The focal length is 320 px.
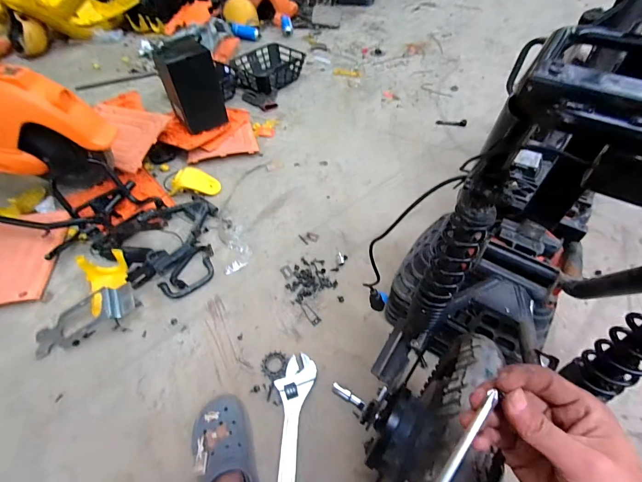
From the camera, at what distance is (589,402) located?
0.712 ft

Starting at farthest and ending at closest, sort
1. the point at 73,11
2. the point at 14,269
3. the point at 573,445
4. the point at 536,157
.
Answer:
1. the point at 73,11
2. the point at 14,269
3. the point at 536,157
4. the point at 573,445

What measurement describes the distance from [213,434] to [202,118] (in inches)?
40.99

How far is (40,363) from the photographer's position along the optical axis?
0.74 metres

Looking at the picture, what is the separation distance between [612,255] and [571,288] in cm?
62.8

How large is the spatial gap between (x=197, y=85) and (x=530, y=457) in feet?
4.20

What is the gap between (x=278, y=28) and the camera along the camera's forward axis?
1.95 metres

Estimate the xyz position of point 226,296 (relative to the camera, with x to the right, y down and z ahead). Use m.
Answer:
(-0.254, 0.150, 0.874)

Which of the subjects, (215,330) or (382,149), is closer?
(215,330)

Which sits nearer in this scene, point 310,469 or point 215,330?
point 310,469

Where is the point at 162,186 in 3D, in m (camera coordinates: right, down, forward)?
(-0.556, -0.192, 1.131)

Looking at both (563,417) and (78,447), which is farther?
(78,447)

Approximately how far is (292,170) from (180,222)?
0.43 m

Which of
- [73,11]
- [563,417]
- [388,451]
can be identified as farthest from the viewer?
[73,11]

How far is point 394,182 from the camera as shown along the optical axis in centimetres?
115.9

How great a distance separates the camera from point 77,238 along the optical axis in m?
0.96

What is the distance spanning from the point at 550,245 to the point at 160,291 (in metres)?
0.89

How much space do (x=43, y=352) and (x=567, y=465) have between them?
990mm

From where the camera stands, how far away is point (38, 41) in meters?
1.74

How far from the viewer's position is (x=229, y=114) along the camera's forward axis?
1314 millimetres

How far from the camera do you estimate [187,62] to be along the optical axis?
1066mm

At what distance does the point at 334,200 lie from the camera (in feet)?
3.62

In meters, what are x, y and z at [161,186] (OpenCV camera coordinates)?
(-0.554, -0.191, 1.125)
